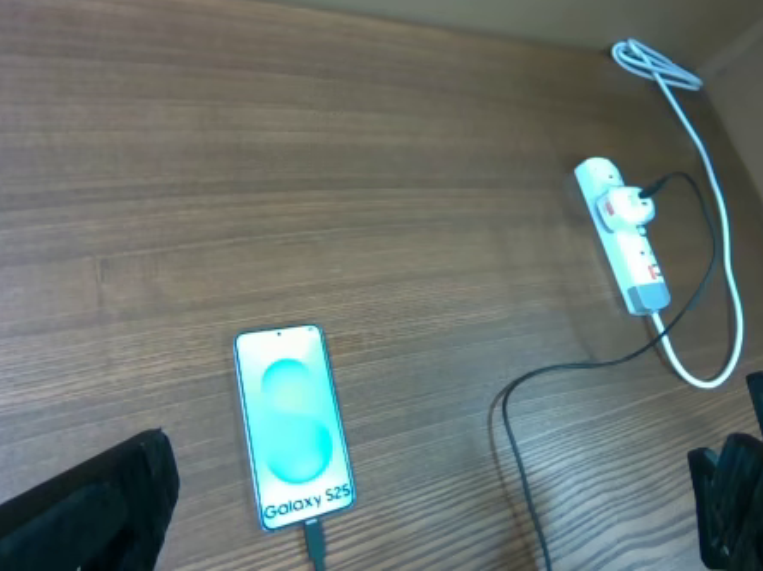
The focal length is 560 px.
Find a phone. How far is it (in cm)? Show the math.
Pixel: (302, 474)
Edges: (279, 330), (308, 518)
Apparent size = √((308 − 279)² + (518 − 330)²) = 190 px
Physical size ≈ 14.2 cm
Depth = focal length × physical size ÷ apparent size = 560 × 14.2 ÷ 190 = 41.9 cm
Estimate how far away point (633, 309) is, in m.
0.658
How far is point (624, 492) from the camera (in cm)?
55.2
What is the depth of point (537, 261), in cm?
62.0
